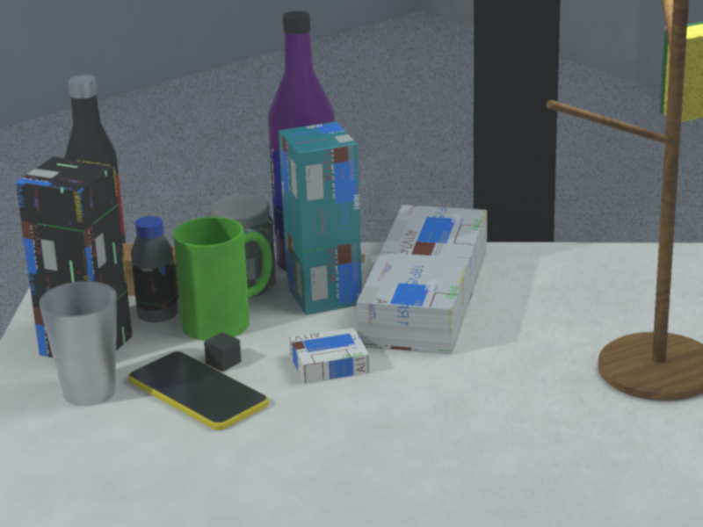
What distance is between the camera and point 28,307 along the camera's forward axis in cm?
181.6

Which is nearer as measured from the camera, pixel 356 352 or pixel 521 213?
pixel 356 352

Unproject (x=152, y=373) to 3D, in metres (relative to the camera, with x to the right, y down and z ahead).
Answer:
(-0.205, 0.114, 1.659)

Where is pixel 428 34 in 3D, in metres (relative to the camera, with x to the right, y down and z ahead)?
(0.257, -0.766, 5.377)

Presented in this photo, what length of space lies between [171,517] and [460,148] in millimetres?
3118

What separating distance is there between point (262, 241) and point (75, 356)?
268mm

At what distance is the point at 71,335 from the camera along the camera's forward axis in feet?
5.164

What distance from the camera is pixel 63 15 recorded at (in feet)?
15.541

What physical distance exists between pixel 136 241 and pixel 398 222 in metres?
0.310

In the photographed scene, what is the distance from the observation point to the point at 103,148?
183.0cm

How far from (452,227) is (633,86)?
124.45 inches

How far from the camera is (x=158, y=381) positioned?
1.644 m

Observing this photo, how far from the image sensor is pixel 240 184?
4.301 metres

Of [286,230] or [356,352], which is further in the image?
[286,230]

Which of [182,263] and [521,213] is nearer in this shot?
[182,263]

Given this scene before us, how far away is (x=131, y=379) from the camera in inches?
65.06

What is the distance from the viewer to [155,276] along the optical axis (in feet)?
5.743

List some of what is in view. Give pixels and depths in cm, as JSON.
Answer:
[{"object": "cube", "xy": [222, 351], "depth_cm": 166.4}, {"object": "box", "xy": [423, 279], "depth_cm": 172.8}]
